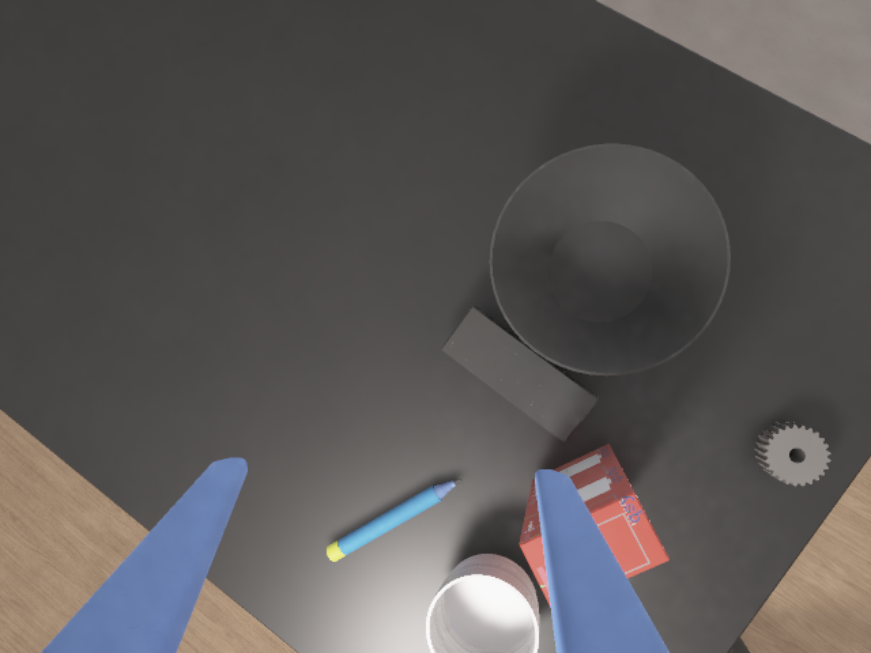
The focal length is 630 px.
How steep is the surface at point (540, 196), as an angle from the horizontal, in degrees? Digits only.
63
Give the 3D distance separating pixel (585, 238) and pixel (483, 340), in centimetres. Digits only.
10.6
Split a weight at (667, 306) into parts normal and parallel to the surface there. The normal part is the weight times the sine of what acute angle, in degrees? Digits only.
32
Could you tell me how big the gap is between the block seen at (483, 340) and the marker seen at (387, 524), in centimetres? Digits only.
7.2
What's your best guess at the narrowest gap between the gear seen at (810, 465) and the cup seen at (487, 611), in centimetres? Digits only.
18.1
